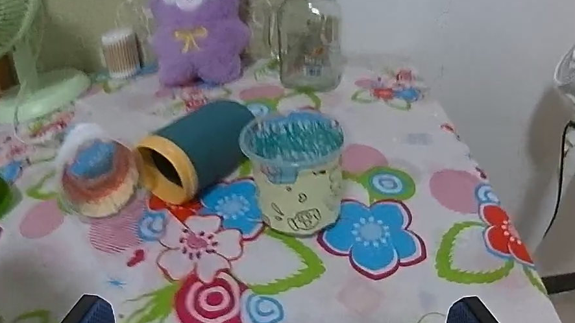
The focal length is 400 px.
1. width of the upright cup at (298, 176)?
6.1 cm
